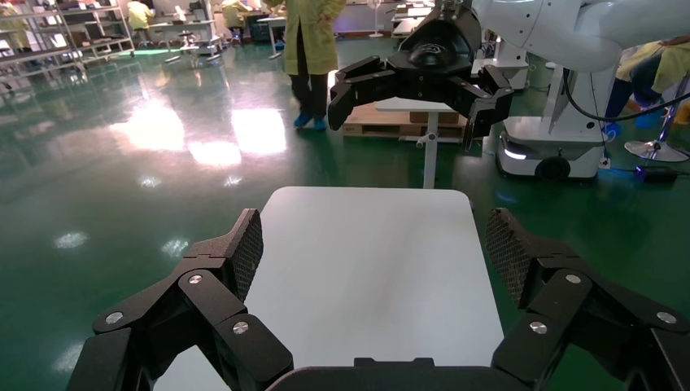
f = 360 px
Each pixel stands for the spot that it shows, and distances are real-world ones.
Question: Estimate the distance that separates pixel (2, 260) and pixel (591, 133).
Answer: 3.53 m.

Question: How far does the camera sit from pixel (415, 170)?
Answer: 2.88 m.

Question: please estimate depth for pixel (198, 165)
Answer: 3.03 m.

Question: Give me the range from the camera to pixel (523, 202).
Answer: 2.22 m.

Question: Tell me the distance from the viewpoint to pixel (2, 260).
Answer: 2.10 m.

Question: Give the 3D distance separating pixel (523, 202) and pixel (415, 170).
Answer: 0.90 m.

Question: how far away is pixel (19, 318) from the camera in this shot
Answer: 1.73 m.

Question: Range to pixel (591, 133)?
Answer: 1.99 m.

